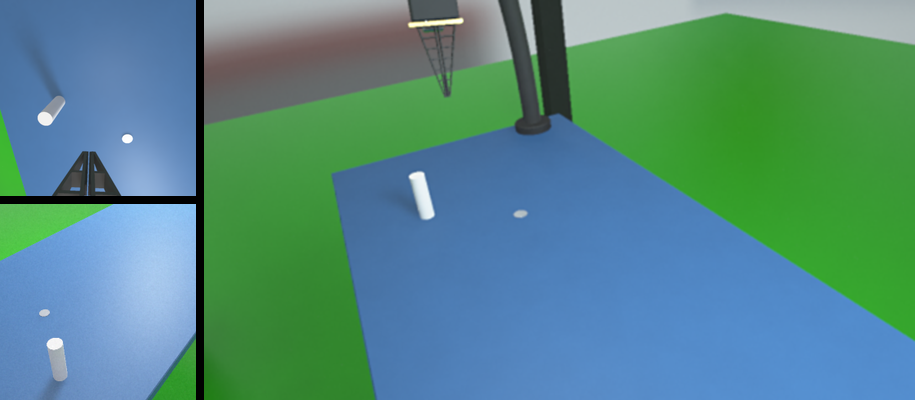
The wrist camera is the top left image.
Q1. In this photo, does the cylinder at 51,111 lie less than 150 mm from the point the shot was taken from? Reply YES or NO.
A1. NO

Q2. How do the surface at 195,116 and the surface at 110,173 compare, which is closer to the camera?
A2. the surface at 195,116

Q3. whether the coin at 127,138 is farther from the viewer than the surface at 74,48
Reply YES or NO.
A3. YES

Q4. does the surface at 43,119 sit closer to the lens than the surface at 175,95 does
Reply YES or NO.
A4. YES

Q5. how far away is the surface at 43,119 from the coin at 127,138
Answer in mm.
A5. 196 mm

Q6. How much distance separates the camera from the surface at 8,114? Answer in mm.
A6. 338 mm

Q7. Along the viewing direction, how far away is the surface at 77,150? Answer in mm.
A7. 363 mm

